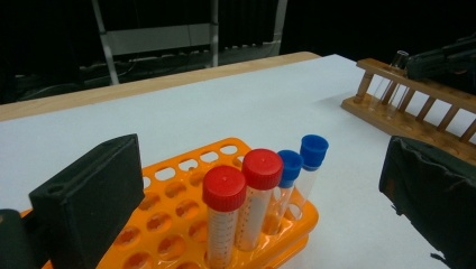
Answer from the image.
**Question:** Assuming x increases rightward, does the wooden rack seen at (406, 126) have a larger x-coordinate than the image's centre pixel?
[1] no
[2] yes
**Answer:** [2] yes

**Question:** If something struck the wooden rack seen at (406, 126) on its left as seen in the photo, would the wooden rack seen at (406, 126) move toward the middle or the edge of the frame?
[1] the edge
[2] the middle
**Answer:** [1] the edge

